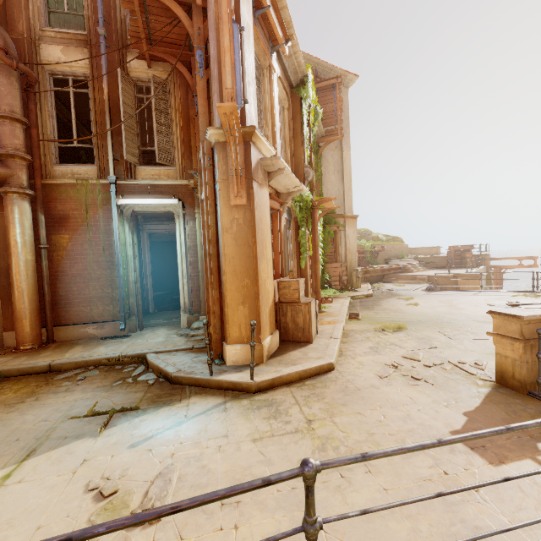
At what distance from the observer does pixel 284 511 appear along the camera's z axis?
2.36 m

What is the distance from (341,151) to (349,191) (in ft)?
8.09

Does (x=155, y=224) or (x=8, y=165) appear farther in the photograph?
(x=155, y=224)

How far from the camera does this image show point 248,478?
2.74 meters

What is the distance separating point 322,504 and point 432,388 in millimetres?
2898

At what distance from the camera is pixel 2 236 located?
287 inches

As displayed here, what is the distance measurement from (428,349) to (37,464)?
22.7 ft

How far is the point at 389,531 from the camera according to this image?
2.14 meters

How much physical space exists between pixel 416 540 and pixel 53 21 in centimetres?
1328

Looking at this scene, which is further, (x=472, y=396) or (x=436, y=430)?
(x=472, y=396)

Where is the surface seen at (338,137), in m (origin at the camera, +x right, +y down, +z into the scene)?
(3.74, -7.33, 14.88)

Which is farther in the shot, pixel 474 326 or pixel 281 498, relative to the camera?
pixel 474 326

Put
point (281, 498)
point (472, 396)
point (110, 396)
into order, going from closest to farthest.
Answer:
point (281, 498) → point (472, 396) → point (110, 396)

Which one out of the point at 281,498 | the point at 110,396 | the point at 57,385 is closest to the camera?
the point at 281,498

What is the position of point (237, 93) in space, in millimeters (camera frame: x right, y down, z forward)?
(-564, -2992, 4570)

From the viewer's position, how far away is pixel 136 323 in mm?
8367

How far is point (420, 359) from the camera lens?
5.50 m

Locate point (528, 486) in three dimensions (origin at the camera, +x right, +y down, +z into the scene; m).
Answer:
(2.37, 1.98, 2.48)

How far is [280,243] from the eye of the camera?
817 cm

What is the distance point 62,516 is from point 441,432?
404 centimetres

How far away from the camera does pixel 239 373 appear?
494cm

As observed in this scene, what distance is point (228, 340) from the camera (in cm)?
536

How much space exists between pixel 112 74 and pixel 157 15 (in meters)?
2.21
